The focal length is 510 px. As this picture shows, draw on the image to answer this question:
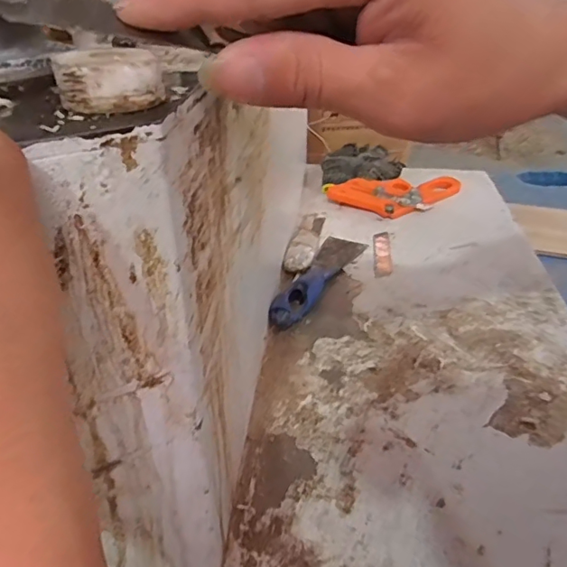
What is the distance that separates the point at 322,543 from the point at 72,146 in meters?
0.26

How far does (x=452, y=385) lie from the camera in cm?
39.7

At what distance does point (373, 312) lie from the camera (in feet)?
1.56

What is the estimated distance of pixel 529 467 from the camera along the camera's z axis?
1.105ft

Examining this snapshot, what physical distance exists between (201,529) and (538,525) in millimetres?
201

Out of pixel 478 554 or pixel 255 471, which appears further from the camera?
pixel 255 471

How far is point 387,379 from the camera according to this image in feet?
1.32

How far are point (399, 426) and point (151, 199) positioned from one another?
0.28 meters

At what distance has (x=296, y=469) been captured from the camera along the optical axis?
33.6cm

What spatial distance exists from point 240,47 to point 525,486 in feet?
1.02

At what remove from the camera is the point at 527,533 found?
0.30 m

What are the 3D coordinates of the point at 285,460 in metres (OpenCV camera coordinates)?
(0.002, 0.120, 0.342)

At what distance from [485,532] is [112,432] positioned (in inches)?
9.16

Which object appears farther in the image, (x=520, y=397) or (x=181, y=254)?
(x=520, y=397)

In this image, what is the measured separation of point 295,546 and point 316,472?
52 millimetres

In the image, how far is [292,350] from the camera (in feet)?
1.43

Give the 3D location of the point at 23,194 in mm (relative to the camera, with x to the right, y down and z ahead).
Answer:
(-53, -18, 104)

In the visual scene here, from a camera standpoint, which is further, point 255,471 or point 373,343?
point 373,343

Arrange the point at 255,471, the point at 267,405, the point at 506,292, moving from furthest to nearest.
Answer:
1. the point at 506,292
2. the point at 267,405
3. the point at 255,471

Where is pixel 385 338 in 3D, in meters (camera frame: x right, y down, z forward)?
(0.090, 0.048, 0.444)

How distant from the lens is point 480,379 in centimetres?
40.2

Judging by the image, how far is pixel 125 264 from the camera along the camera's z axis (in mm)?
157

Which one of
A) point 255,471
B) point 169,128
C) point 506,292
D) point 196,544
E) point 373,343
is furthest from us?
point 506,292
